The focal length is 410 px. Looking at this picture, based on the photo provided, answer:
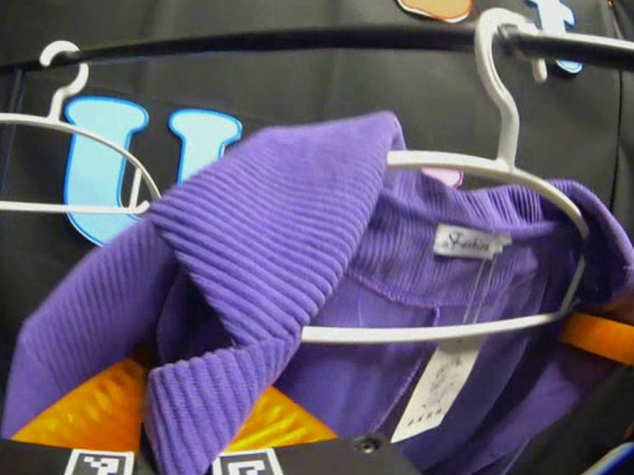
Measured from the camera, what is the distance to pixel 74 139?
2.031 feet

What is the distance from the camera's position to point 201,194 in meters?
0.116

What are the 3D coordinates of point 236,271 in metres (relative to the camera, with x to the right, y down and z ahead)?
(-0.021, 0.011, 0.107)

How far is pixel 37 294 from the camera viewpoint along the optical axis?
643mm

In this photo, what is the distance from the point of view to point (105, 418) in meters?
0.085

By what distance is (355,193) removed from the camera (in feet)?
0.448

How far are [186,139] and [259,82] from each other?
180 mm

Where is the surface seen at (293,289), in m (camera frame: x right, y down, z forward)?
(-0.006, 0.016, 0.111)

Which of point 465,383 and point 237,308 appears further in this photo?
point 465,383

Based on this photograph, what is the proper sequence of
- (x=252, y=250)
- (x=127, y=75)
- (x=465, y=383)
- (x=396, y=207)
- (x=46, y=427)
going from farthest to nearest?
(x=127, y=75), (x=465, y=383), (x=396, y=207), (x=252, y=250), (x=46, y=427)

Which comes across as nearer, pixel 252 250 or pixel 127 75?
pixel 252 250

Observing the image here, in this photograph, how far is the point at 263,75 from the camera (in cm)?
65.8

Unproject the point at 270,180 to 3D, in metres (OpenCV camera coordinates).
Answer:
(-0.015, -0.021, 0.131)

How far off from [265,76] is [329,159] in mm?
599

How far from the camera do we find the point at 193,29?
613mm

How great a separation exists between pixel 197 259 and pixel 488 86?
0.544 ft

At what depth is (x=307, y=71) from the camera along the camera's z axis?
0.670 meters

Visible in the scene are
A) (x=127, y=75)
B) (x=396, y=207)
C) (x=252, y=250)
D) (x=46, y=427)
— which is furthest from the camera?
(x=127, y=75)

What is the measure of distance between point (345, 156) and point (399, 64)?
0.655 metres

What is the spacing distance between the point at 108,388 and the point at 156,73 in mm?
693

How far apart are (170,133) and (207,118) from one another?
7.5cm

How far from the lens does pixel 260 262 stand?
11.1cm

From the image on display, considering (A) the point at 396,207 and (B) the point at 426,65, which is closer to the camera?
(A) the point at 396,207
